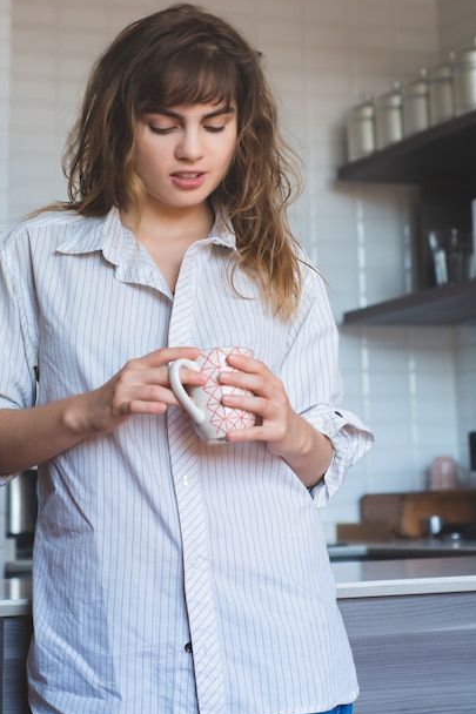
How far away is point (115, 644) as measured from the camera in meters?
1.04

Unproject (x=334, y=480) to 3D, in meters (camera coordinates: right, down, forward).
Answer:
(0.10, 0.13, 1.21)

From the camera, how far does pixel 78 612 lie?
1.07m

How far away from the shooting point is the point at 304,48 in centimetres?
376

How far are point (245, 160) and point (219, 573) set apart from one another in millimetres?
477

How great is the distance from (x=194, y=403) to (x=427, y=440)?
2807mm

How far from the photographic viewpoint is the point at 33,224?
118 cm

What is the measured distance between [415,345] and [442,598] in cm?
230

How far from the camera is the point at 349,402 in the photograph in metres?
3.65

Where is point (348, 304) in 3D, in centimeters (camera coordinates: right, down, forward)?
(36, -17, 370)

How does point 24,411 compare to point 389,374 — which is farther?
point 389,374

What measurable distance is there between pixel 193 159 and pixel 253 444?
0.29 meters

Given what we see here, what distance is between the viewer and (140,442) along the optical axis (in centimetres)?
108

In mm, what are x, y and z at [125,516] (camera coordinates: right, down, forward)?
(-107, 150, 1063)

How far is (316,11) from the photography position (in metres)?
3.78

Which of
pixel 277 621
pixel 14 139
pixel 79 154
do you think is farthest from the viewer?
pixel 14 139

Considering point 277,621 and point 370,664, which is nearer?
point 277,621

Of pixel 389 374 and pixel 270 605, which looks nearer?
pixel 270 605

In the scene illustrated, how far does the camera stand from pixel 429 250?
3.48 metres

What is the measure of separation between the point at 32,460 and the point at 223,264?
11.5 inches

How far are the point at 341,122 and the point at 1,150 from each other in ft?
4.96

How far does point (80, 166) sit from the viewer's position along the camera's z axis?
128 centimetres

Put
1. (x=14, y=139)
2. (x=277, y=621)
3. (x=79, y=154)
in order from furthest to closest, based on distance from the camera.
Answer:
(x=14, y=139)
(x=79, y=154)
(x=277, y=621)
